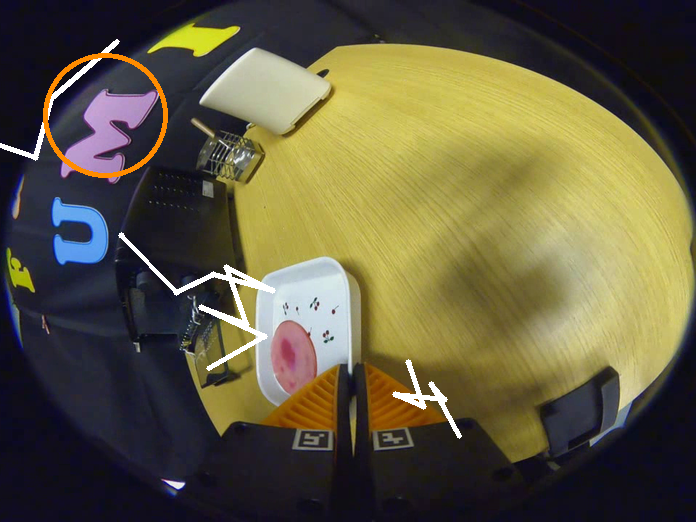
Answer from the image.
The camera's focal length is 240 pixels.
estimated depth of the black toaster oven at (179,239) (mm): 266
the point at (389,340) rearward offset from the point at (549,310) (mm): 69
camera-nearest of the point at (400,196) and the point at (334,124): point at (400,196)
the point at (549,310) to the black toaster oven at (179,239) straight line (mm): 395
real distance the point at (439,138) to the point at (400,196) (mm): 71
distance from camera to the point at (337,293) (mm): 191
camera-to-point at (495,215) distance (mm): 132
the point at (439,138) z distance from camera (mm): 164
